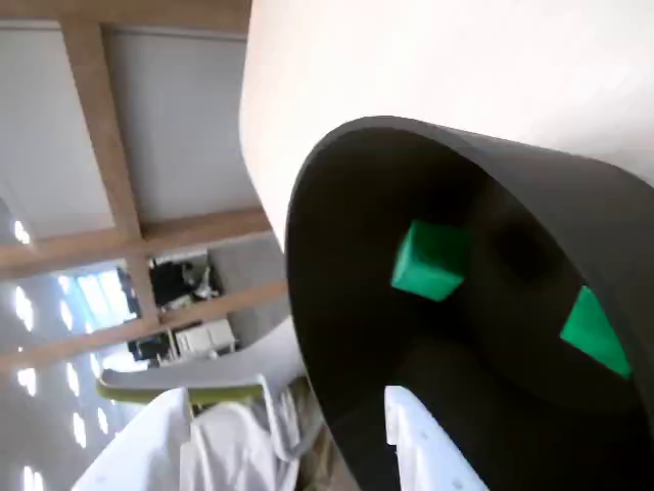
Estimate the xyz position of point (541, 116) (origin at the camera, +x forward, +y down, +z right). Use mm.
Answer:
(141, -61, 96)

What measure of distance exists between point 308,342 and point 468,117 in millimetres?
136

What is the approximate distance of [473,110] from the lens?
6.48 inches

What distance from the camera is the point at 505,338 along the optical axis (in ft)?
0.564

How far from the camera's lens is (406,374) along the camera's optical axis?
0.641 ft

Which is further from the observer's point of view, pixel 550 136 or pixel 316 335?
pixel 316 335

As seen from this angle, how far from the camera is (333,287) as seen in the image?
0.631 feet

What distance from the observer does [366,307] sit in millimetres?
201

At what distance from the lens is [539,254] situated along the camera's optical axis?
0.151 metres

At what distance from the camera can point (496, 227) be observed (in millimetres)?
164

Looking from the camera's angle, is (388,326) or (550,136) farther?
(388,326)

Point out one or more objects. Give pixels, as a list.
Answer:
- black pot (489, 153)

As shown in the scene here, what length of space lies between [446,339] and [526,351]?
0.040 m

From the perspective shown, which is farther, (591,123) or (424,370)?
(424,370)

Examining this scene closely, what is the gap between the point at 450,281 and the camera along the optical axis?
0.561 feet

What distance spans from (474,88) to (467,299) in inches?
3.97

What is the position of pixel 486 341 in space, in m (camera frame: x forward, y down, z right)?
(0.180, 0.037, 0.095)
